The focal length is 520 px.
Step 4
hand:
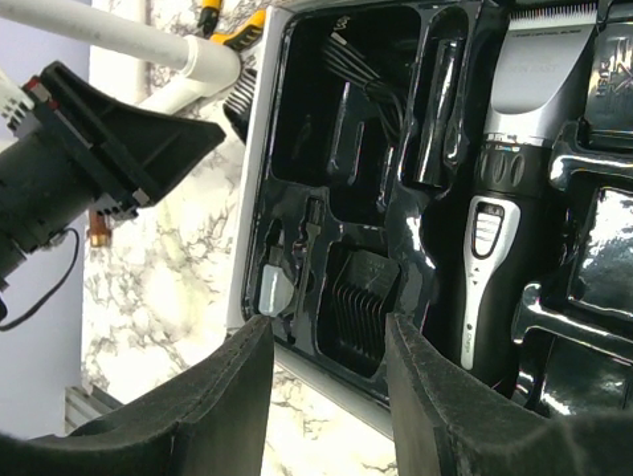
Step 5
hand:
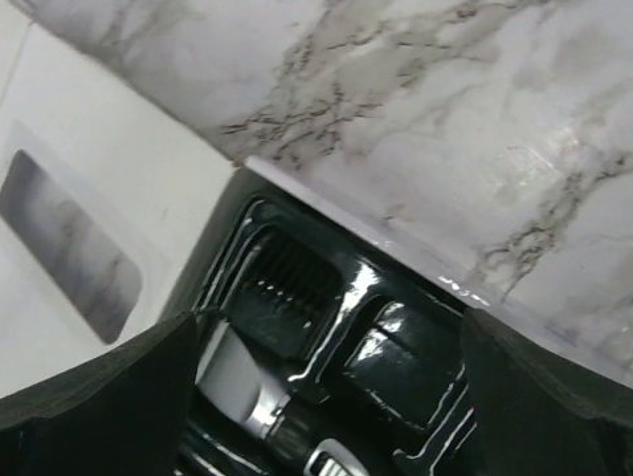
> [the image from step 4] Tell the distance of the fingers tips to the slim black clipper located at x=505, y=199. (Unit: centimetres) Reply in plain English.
The Euclidean distance from the gripper fingertips to the slim black clipper located at x=505, y=199 is 10.0 cm.
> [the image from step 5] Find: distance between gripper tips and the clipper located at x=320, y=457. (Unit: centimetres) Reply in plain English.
The gap from the gripper tips to the clipper located at x=320, y=457 is around 10.1 cm.
